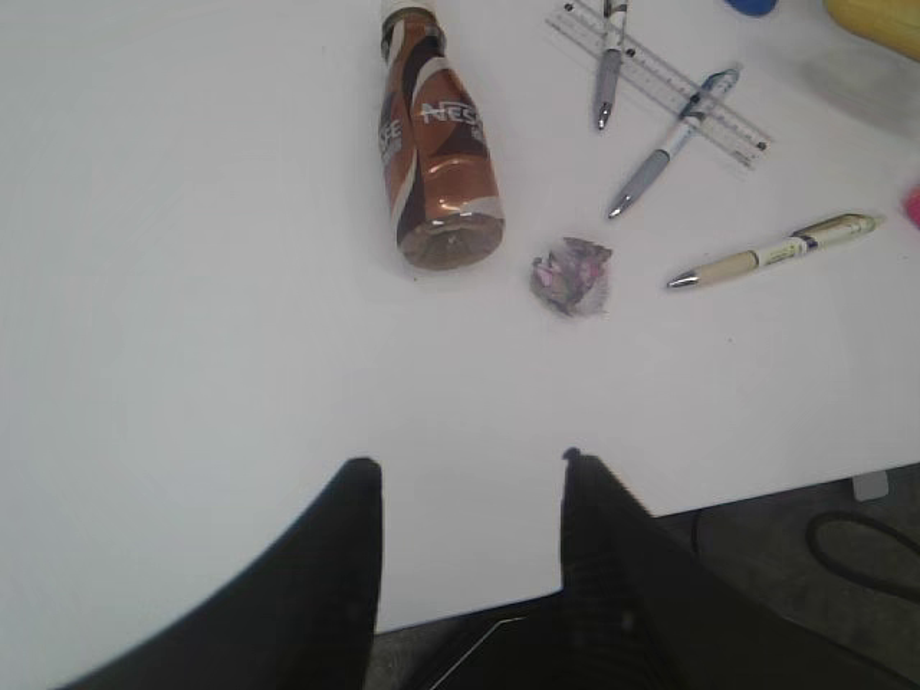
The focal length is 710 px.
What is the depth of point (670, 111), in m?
0.45
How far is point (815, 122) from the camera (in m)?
0.46
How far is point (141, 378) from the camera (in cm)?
35.3
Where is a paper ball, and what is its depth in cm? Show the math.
Position in the image: (574, 275)
Edges: (530, 273), (608, 279)
Size in the image = sqrt((608 - 530)^2 + (279 - 273)^2) = 78 px
Real size ≈ 4.2 cm
Distance = focal length * real size / size in the image = 710 * 4.2 / 78 = 38.2 cm
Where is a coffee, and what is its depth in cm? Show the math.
Position in the image: (434, 160)
Edges: (378, 145), (482, 123)
Size in the image = sqrt((482 - 378)^2 + (145 - 123)^2) = 106 px
Real size ≈ 5.6 cm
Distance = focal length * real size / size in the image = 710 * 5.6 / 106 = 37.5 cm
